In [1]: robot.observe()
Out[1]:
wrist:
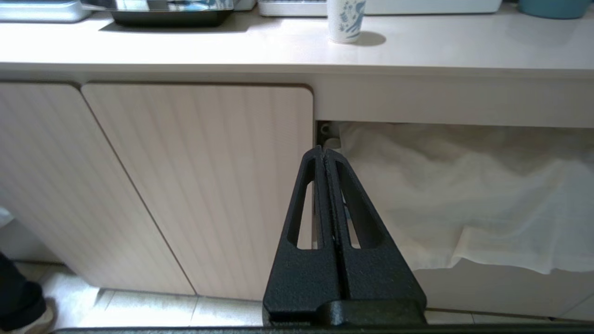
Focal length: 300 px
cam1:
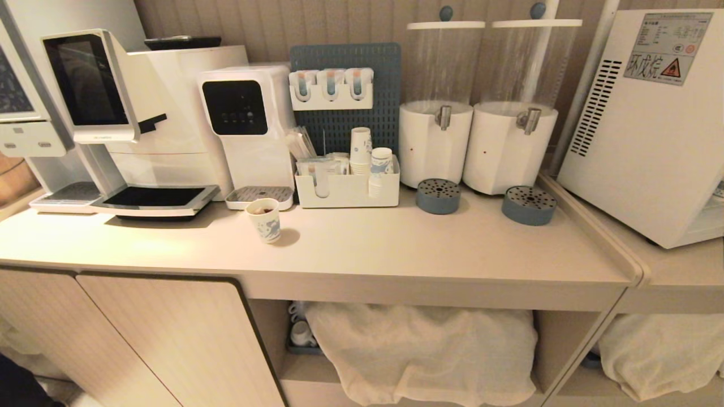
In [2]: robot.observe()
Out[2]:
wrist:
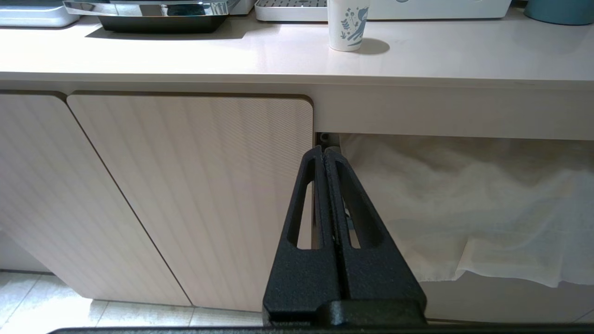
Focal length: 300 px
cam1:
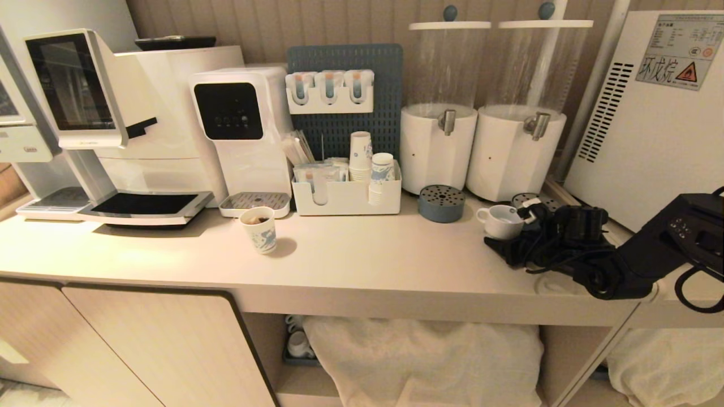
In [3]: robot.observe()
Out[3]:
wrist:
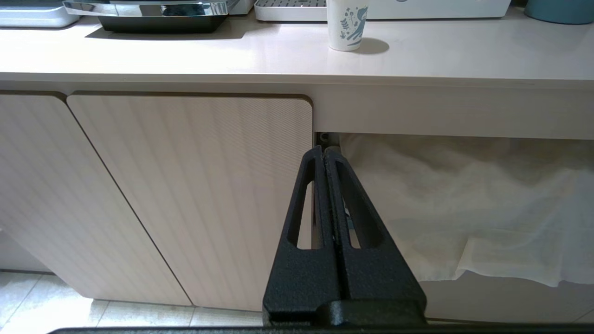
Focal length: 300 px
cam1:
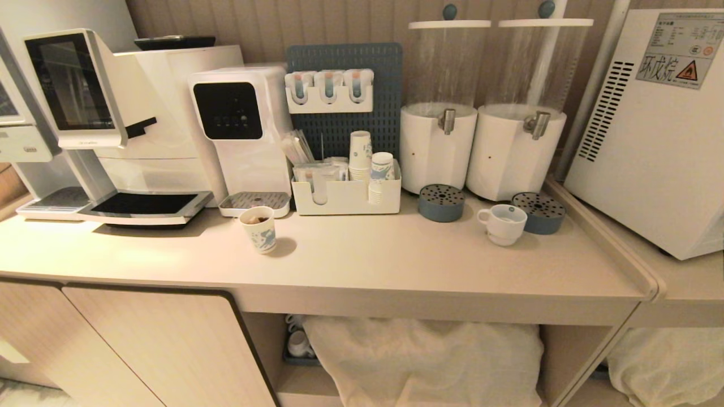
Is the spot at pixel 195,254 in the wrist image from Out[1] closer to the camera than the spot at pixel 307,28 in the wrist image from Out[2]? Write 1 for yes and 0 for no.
0
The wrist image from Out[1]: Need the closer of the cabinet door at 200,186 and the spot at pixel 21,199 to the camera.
The cabinet door at 200,186
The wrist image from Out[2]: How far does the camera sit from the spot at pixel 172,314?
Roughly 105.0cm
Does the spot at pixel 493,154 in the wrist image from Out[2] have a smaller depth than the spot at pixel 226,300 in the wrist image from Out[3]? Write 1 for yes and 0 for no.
1
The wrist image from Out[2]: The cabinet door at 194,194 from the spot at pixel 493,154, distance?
Roughly 68.3cm
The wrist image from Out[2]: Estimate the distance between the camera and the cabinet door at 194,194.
Roughly 61.8cm
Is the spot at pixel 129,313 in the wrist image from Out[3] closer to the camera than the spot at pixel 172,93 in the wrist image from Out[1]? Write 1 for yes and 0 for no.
0
